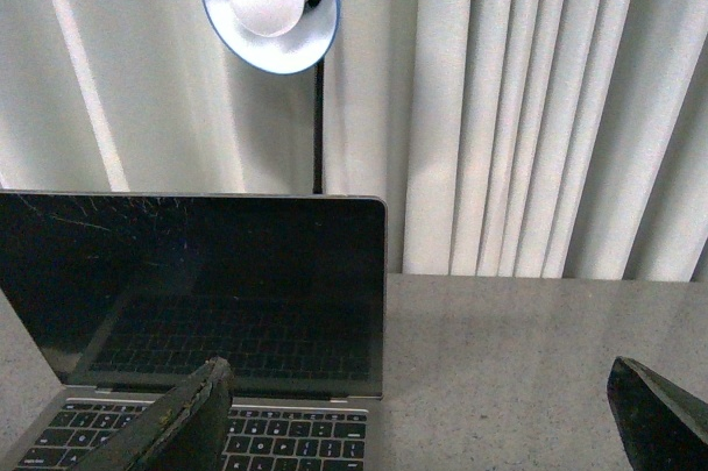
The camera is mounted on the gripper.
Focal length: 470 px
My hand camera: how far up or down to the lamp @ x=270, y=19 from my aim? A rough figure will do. 6 centimeters up
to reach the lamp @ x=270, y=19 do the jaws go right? no
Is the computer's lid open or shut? The lid is open, with the dark screen and the keyboard both showing.
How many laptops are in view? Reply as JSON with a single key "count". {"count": 1}
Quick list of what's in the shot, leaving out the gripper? A laptop on a grey speckled surface, pale curtains behind it, and part of a white lamp-like fixture on a black pole at the top.
